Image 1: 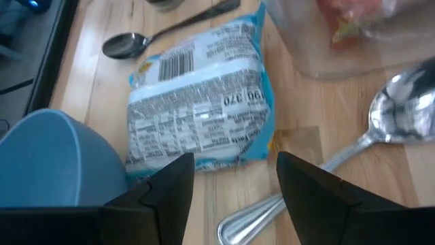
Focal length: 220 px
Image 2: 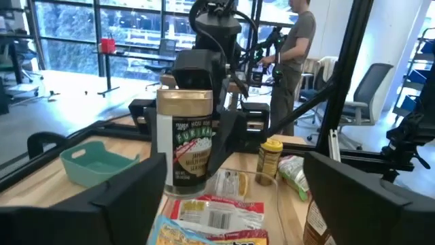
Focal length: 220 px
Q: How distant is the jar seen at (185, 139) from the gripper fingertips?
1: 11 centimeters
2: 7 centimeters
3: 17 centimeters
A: 1
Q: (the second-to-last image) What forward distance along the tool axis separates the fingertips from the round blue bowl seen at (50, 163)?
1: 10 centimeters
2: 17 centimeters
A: 1
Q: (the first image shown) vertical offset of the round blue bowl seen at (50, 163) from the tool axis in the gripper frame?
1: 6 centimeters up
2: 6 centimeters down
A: 2
